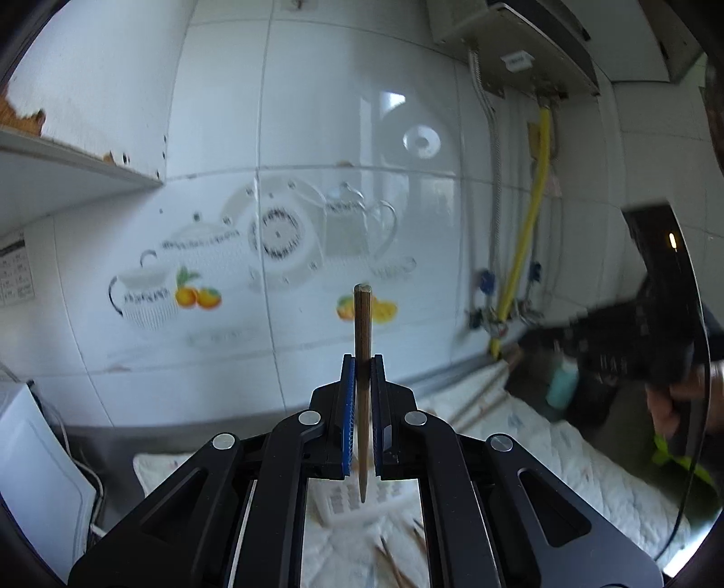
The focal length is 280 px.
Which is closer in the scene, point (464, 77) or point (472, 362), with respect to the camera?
point (464, 77)

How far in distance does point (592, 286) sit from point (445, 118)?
50.0 cm

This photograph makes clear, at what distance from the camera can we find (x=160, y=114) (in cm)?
21.0

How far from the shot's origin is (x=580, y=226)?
1.648ft

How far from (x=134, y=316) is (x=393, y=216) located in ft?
1.328

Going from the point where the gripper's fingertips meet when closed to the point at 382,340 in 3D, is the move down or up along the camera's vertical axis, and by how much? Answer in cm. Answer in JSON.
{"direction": "down", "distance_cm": 4.5}

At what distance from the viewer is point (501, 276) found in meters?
0.537

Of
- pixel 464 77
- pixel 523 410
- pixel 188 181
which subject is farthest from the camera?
pixel 523 410

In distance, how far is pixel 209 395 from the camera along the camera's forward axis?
35.7 centimetres

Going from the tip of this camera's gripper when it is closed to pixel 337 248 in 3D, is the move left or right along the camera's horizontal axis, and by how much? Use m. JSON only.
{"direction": "left", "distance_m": 0.037}

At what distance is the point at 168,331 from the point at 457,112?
0.577 meters

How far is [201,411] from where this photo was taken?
14.02 inches

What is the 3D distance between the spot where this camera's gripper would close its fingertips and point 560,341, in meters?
0.150

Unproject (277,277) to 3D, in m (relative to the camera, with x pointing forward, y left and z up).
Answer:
(0.359, 0.116, 0.019)

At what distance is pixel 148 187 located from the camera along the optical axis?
250 millimetres

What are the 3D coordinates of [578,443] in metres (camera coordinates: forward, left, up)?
(0.371, -0.430, -0.303)

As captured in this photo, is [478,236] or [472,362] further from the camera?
[472,362]

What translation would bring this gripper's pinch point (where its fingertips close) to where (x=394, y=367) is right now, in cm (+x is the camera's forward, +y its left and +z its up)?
(35.2, -5.3, -9.9)

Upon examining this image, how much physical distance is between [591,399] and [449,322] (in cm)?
40.1

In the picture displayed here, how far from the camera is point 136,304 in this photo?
28.2 centimetres

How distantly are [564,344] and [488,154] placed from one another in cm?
42.7

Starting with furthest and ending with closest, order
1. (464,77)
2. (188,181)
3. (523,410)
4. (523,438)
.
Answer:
1. (523,410)
2. (523,438)
3. (464,77)
4. (188,181)

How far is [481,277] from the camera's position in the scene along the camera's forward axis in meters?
0.514

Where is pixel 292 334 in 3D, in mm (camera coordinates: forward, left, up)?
(389, 104, -60)

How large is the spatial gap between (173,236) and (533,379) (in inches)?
33.06

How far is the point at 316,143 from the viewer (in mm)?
331
